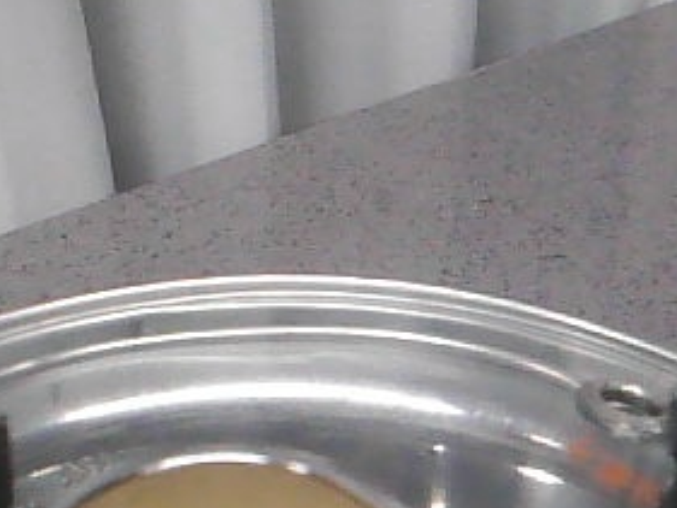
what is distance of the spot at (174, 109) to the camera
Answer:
~547 mm
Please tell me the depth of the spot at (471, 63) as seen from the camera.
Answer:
~628 mm
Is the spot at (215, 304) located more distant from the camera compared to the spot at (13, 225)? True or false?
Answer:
false
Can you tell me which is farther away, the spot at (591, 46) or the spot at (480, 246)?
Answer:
the spot at (591, 46)
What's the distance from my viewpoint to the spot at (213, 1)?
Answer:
~514 mm
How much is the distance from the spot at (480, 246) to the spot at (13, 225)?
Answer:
~195 mm
